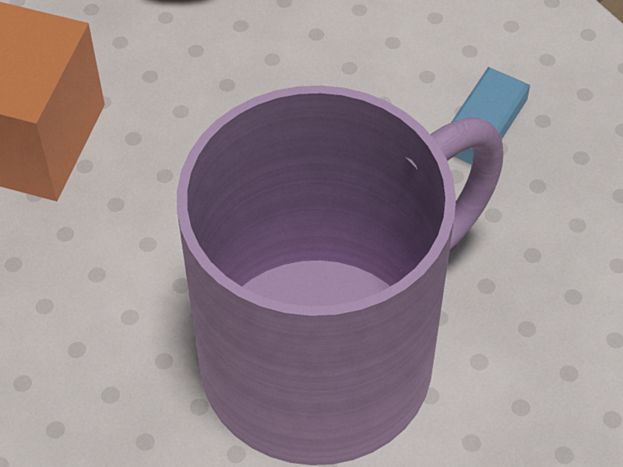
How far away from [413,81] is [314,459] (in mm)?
168

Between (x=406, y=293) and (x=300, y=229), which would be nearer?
(x=406, y=293)

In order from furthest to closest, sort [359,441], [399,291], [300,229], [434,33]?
[434,33]
[300,229]
[359,441]
[399,291]

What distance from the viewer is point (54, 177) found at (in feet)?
1.74

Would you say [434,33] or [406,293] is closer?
[406,293]

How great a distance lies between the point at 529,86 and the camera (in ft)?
1.83

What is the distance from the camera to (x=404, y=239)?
484 millimetres

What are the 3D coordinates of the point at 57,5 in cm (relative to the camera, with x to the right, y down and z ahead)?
(-10.4, -9.4, 59.4)

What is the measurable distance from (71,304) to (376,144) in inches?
5.28

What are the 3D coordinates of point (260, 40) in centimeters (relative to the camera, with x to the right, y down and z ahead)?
(-2.1, -7.8, 58.4)

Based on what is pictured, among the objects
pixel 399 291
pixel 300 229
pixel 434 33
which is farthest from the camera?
pixel 434 33

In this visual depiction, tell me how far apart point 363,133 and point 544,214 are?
112mm

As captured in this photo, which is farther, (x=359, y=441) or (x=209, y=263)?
(x=359, y=441)

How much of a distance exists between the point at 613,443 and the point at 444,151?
4.73 inches

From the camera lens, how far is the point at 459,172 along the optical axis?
54.8 cm

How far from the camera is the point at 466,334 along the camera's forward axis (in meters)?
0.51

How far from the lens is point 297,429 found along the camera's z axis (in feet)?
1.51

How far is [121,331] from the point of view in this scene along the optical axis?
0.51 metres

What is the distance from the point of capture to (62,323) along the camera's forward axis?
0.51 meters

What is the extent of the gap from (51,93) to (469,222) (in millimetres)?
152

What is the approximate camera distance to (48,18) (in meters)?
0.53

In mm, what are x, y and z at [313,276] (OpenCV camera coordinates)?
(1, 15, 518)

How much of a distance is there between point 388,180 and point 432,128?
99 mm
